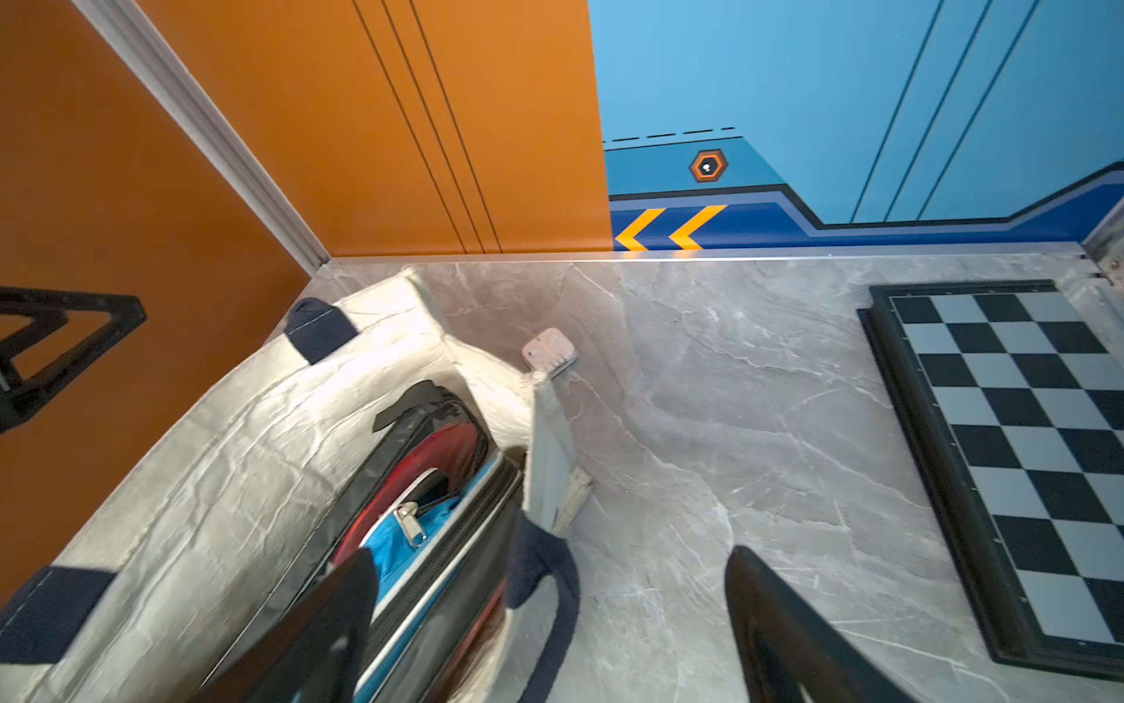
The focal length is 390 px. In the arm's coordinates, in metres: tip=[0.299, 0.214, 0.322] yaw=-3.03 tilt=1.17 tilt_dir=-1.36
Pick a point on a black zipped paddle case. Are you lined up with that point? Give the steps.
Black zipped paddle case: at (467, 547)
Where the gripper would land if it went straight down: (639, 659)
Offset right in the picture ≈ -0.090 m
Offset up in the picture ≈ 0.045 m
Picture right, in the arm's axes = (cos(yaw), sin(yaw)) = (cos(-3.03), sin(-3.03)) = (-0.994, -0.111)
Picture up, in the arm's axes = (-sin(yaw), cos(yaw)) = (0.111, -0.994)
Move = offset right × picture right + offset up × picture up = -0.090 × (-0.994, -0.111) + 0.045 × (0.111, -0.994) = (0.094, -0.035) m
Target = tip + move = (0.299, 0.214) + (0.094, -0.035) = (0.393, 0.179) m
Distance to move = √(0.094² + (-0.035)²) = 0.100 m
Lined up (within 0.02 m)? 0.100 ≥ 0.02, so no
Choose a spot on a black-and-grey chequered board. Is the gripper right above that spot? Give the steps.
Black-and-grey chequered board: at (1003, 439)
Where the gripper would land if it went straight down: (639, 659)
Offset right in the picture ≈ 0.321 m
Offset up in the picture ≈ 0.134 m
Picture right, in the arm's axes = (cos(yaw), sin(yaw)) = (cos(-3.03), sin(-3.03)) = (-0.994, -0.111)
Picture up, in the arm's axes = (-sin(yaw), cos(yaw)) = (0.111, -0.994)
Move = offset right × picture right + offset up × picture up = 0.321 × (-0.994, -0.111) + 0.134 × (0.111, -0.994) = (-0.304, -0.169) m
Target = tip + move = (0.299, 0.214) + (-0.304, -0.169) = (-0.005, 0.045) m
Distance to move = √((-0.304)² + (-0.169)²) = 0.348 m
Lined up (within 0.02 m)? 0.348 ≥ 0.02, so no
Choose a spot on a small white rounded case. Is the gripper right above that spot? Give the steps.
Small white rounded case: at (548, 352)
Where the gripper would land if it went straight down: (639, 659)
Offset right in the picture ≈ -0.077 m
Offset up in the picture ≈ 0.306 m
Picture right, in the arm's axes = (cos(yaw), sin(yaw)) = (cos(-3.03), sin(-3.03)) = (-0.994, -0.111)
Picture up, in the arm's axes = (-sin(yaw), cos(yaw)) = (0.111, -0.994)
Move = offset right × picture right + offset up × picture up = -0.077 × (-0.994, -0.111) + 0.306 × (0.111, -0.994) = (0.111, -0.296) m
Target = tip + move = (0.299, 0.214) + (0.111, -0.296) = (0.410, -0.082) m
Distance to move = √(0.111² + (-0.296)²) = 0.316 m
Lined up (within 0.02 m)? 0.316 ≥ 0.02, so no
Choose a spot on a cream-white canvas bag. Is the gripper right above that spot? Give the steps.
Cream-white canvas bag: at (202, 439)
Where the gripper would land if it went straight down: (639, 659)
Offset right in the picture ≈ -0.246 m
Offset up in the picture ≈ 0.094 m
Picture right, in the arm's axes = (cos(yaw), sin(yaw)) = (cos(-3.03), sin(-3.03)) = (-0.994, -0.111)
Picture up, in the arm's axes = (-sin(yaw), cos(yaw)) = (0.111, -0.994)
Move = offset right × picture right + offset up × picture up = -0.246 × (-0.994, -0.111) + 0.094 × (0.111, -0.994) = (0.255, -0.066) m
Target = tip + move = (0.299, 0.214) + (0.255, -0.066) = (0.554, 0.148) m
Distance to move = √(0.255² + (-0.066)²) = 0.263 m
Lined up (within 0.02 m)? 0.263 ≥ 0.02, so no
